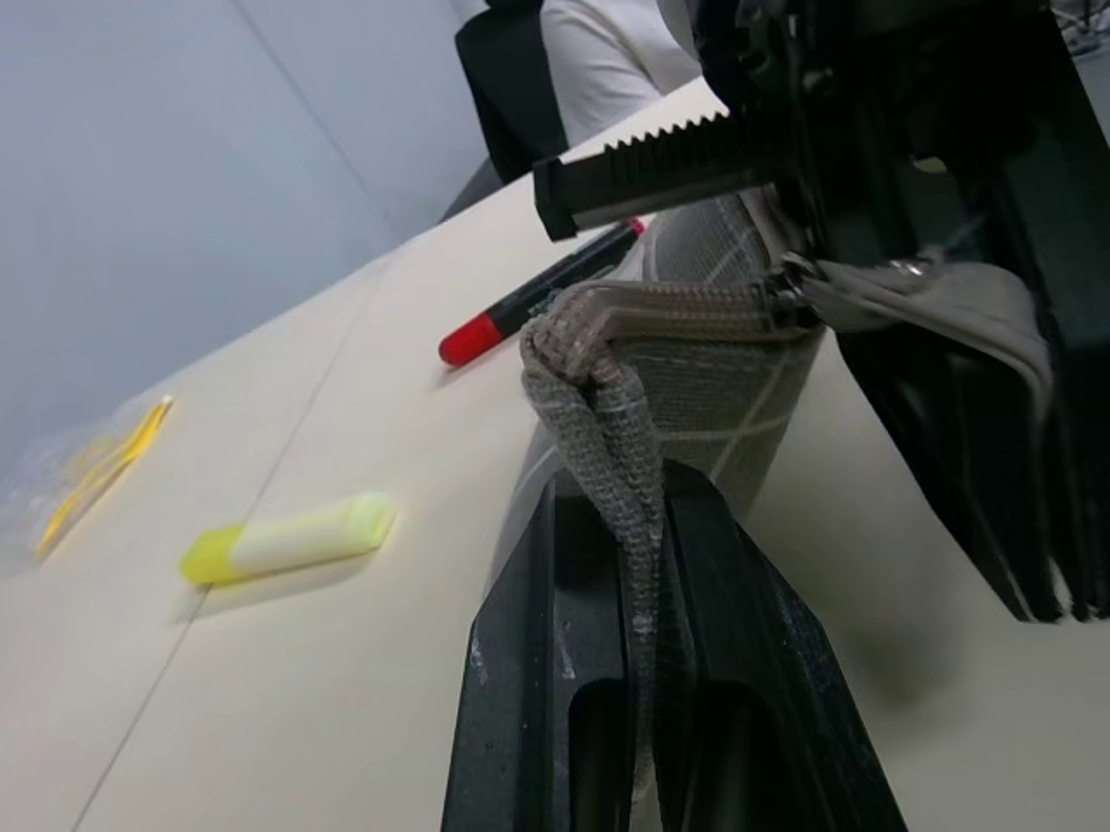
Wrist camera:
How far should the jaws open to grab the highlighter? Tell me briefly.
Something like 2.4 cm.
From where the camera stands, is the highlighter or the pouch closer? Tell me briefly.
Going with the pouch.
